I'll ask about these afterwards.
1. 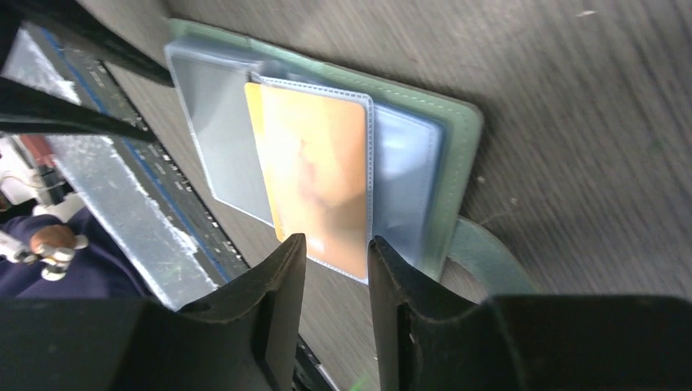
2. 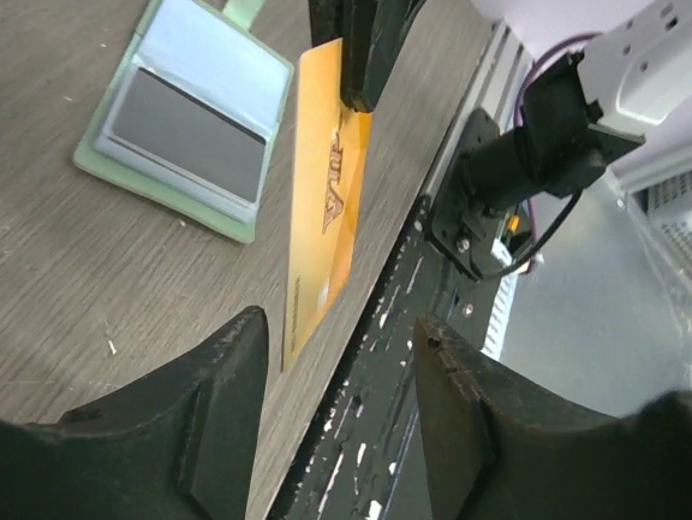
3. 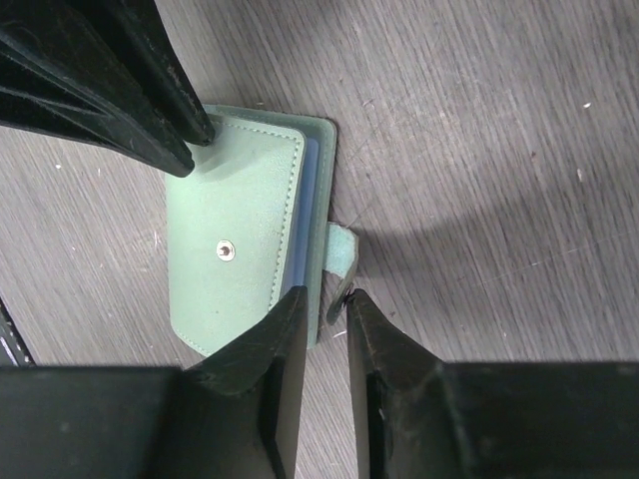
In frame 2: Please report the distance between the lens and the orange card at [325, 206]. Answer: Around 0.133 metres.
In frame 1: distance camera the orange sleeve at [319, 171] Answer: Roughly 0.140 metres.
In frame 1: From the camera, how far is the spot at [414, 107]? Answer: Somewhere near 0.107 metres.
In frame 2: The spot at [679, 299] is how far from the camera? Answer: It's about 0.760 metres away.
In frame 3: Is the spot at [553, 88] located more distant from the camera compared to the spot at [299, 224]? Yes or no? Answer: No
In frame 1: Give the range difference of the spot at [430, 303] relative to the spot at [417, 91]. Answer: About -0.030 metres.
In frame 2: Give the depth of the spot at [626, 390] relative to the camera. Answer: Close to 0.563 metres.
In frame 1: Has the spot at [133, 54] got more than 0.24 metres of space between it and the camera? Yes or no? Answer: No
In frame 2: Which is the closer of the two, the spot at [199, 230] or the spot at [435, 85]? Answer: Closer: the spot at [199, 230]
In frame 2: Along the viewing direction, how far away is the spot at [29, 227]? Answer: Looks like 0.239 metres.
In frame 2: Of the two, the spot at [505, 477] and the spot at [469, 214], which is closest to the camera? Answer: That would be the spot at [505, 477].
